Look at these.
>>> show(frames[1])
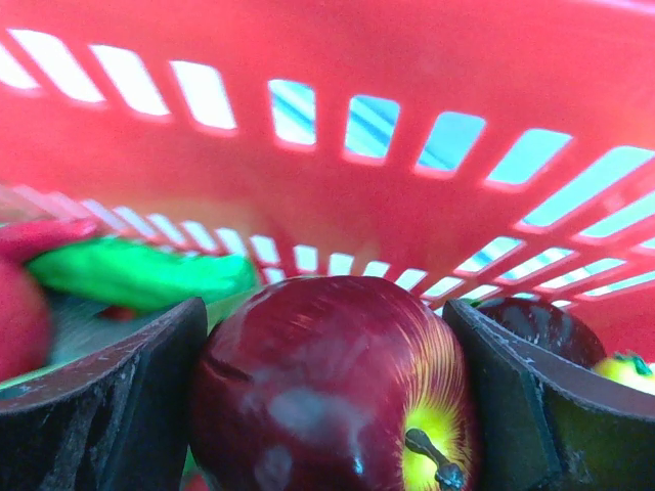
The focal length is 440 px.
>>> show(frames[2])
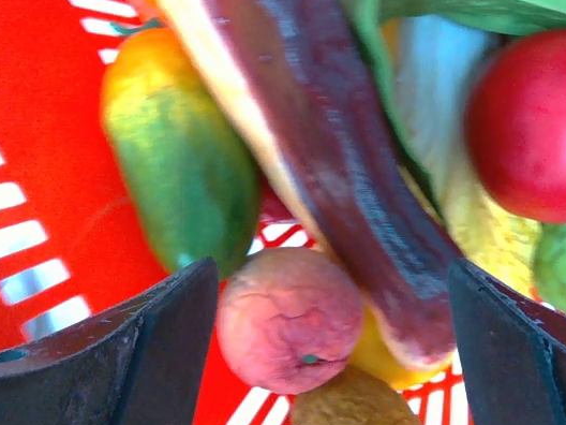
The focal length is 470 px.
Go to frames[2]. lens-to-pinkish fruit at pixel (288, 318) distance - 19.1 centimetres
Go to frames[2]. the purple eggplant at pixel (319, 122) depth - 15.5 centimetres
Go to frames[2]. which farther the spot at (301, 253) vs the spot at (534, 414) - the spot at (301, 253)
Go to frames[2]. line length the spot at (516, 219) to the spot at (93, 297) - 18.8 centimetres
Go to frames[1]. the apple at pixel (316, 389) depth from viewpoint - 8.9 centimetres
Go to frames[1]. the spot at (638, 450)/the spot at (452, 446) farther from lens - the spot at (452, 446)
